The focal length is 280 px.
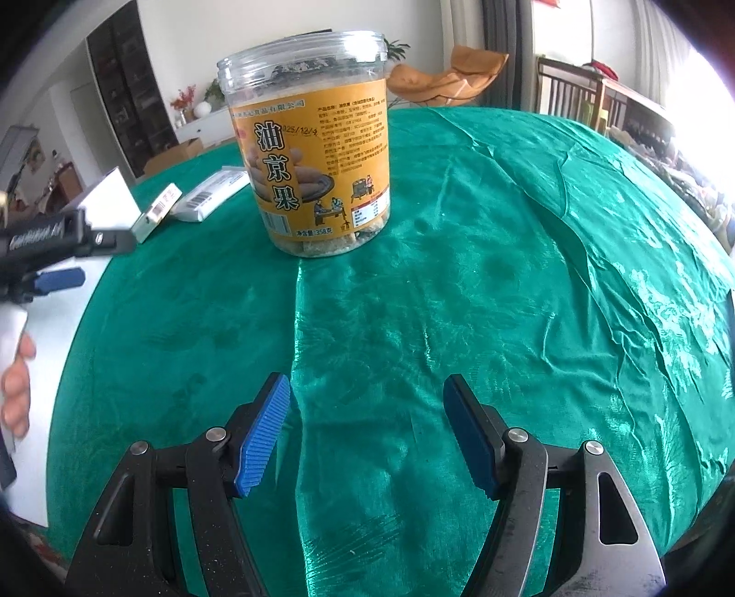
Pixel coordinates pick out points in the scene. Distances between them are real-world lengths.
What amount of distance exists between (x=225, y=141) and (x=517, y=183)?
2.967 metres

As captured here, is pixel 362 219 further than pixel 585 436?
Yes

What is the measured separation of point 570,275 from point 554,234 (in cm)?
4.8

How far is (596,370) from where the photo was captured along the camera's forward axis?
0.123 m

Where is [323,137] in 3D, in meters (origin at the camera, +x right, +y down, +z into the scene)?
(-0.023, -0.095, 0.141)

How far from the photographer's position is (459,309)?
0.167m

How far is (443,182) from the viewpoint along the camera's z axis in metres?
0.264

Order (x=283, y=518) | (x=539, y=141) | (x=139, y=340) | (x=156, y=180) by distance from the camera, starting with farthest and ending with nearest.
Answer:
(x=156, y=180)
(x=539, y=141)
(x=139, y=340)
(x=283, y=518)

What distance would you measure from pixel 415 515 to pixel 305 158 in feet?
0.640

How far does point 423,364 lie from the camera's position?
0.485 ft

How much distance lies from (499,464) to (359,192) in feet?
0.561

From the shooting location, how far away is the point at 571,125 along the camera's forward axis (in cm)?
43.4

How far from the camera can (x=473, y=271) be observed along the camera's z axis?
18.4 centimetres

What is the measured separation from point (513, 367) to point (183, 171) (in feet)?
2.057

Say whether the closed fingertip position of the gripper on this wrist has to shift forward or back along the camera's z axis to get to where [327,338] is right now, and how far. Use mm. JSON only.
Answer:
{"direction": "forward", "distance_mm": 37}

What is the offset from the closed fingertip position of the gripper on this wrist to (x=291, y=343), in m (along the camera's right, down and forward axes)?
(-0.045, -0.013, 0.037)

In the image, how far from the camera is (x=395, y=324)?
0.546 ft

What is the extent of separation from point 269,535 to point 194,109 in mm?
3394

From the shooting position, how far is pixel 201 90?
1958 mm

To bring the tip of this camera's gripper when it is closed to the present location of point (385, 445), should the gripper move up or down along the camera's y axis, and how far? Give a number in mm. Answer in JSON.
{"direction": "down", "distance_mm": 31}

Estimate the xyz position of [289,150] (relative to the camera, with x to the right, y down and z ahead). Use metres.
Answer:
(-0.043, -0.089, 0.144)

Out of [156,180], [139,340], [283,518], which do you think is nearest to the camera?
[283,518]

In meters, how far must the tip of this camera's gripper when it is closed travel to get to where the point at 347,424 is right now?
0.025

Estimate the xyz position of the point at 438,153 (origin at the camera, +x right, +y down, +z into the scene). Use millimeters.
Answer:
(95, -192, 315)

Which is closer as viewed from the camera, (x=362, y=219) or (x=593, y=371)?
(x=593, y=371)

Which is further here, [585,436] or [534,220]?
[534,220]

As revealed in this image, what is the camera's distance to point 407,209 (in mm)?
238
